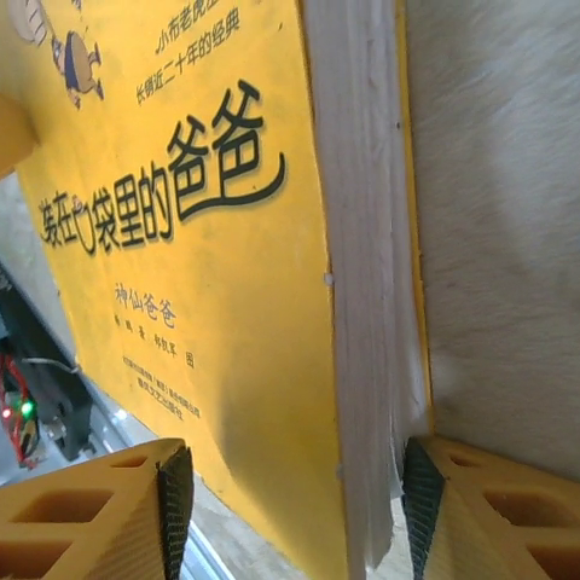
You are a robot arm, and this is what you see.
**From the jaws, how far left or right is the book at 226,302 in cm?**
1.4 cm left.

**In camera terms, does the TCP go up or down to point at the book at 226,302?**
It's up.

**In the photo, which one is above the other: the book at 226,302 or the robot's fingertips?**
In the photo, the book at 226,302 is above the robot's fingertips.

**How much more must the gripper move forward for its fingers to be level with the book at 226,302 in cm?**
0.8 cm more.

